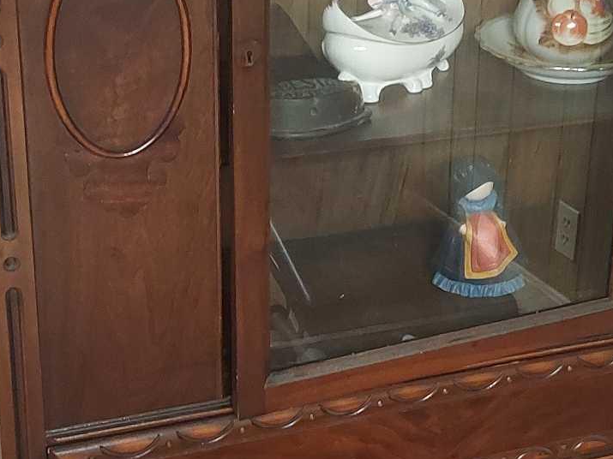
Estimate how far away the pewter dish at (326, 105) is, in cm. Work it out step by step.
Edge pixels: (270, 116), (370, 109)
Physical span ≈ 10.7 cm
Span in pixels = sqrt((370 - 270)^2 + (116 - 109)^2) = 100 px
Focal length ≈ 1310 px
Distance from the camera = focal length * physical span / span in pixels = 1310 * 10.7 / 100 = 140.2 cm
